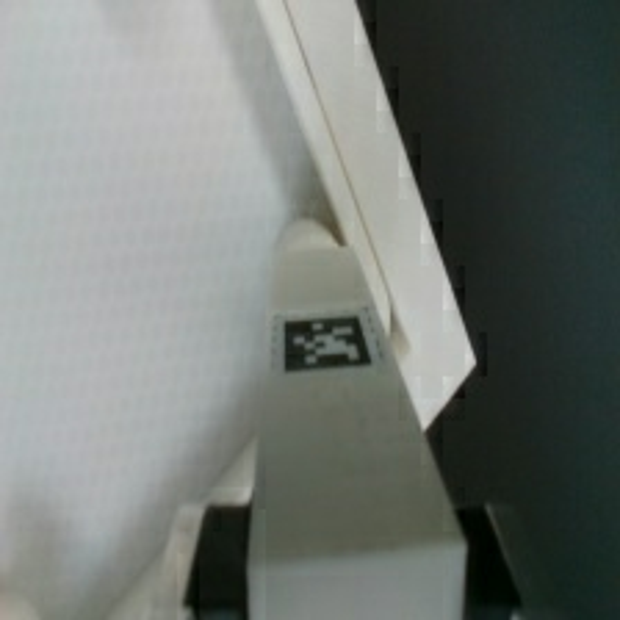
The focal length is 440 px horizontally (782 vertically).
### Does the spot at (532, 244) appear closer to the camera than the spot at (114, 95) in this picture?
No

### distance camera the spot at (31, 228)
6.9 inches

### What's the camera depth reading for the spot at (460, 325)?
6.9 inches

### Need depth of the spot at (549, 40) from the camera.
7.6 inches

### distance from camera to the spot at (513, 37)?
7.5 inches

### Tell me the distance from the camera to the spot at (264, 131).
7.2 inches

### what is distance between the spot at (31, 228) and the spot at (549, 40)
8.8 inches

